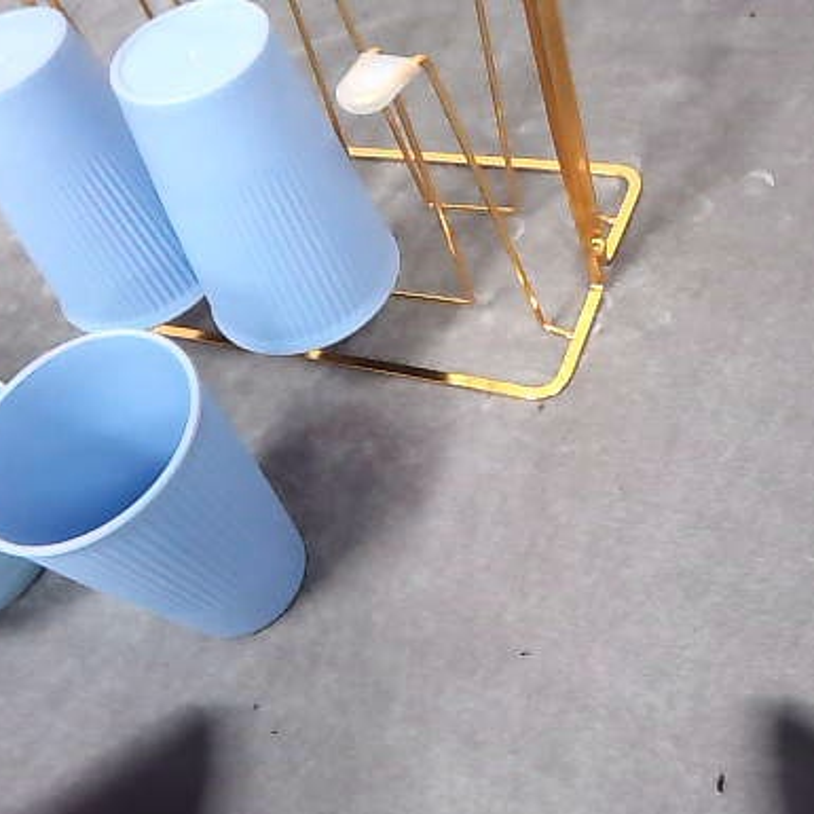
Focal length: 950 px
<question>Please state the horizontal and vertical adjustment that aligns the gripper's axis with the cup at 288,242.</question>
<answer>7.5 centimeters to the left, 3.5 centimeters up</answer>
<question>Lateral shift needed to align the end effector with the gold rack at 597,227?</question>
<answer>4.4 centimeters to the right</answer>
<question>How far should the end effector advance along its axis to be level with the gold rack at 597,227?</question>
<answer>30.5 centimeters</answer>
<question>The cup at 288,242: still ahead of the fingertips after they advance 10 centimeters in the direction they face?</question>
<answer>Yes</answer>
